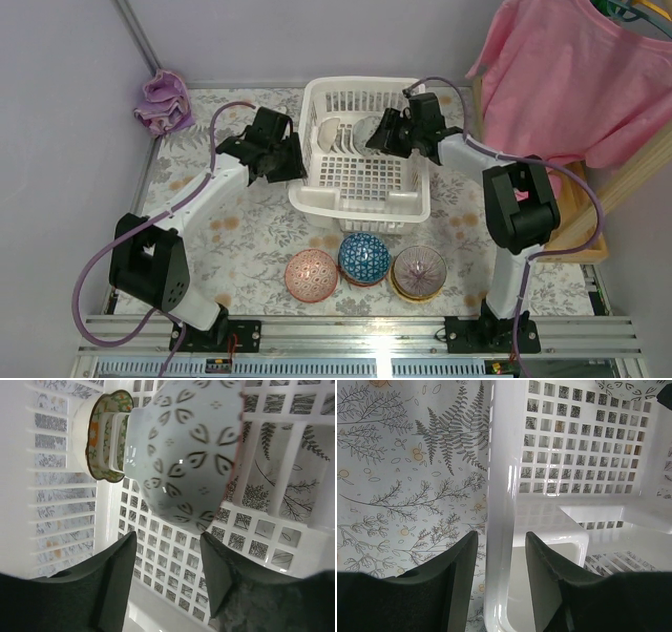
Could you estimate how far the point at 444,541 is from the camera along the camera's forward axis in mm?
270

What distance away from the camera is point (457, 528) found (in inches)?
10.63

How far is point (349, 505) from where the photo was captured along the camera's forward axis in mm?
226

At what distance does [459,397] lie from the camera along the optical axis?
228mm

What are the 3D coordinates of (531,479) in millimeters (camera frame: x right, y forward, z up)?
(34, 271, 40)

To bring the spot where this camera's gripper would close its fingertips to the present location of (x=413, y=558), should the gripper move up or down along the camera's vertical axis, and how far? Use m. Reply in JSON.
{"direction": "down", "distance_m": 0.045}

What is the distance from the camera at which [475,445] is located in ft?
0.812

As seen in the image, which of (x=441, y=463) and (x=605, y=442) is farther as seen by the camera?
(x=605, y=442)

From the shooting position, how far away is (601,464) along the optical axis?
0.295 m

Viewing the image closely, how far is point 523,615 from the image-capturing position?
168 millimetres

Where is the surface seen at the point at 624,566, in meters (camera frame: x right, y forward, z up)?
(0.174, 0.297, -0.083)

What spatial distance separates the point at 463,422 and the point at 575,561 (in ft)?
0.654

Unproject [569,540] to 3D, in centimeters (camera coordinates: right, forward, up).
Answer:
(6.2, 19.7, -3.0)

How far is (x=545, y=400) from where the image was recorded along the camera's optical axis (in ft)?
0.804

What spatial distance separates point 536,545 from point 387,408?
0.214 meters

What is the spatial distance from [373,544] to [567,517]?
23.3 cm

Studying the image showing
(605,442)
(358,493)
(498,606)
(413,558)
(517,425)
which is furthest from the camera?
(605,442)

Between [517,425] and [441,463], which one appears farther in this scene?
[441,463]

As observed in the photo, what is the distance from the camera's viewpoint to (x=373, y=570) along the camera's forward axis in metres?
0.254

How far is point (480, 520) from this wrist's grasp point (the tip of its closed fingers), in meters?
0.131

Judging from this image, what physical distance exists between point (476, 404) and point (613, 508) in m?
0.229

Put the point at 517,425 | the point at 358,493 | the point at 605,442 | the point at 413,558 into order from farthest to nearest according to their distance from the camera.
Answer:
the point at 605,442 > the point at 413,558 > the point at 358,493 > the point at 517,425

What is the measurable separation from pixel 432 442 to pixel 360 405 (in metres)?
0.075

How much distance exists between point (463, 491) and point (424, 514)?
5.6cm

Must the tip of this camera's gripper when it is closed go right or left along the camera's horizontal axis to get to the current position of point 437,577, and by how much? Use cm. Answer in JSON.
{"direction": "left", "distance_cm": 1.9}

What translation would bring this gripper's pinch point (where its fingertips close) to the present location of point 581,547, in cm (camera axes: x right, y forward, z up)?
(8.0, 5.5, -2.0)

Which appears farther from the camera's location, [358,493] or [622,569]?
[622,569]
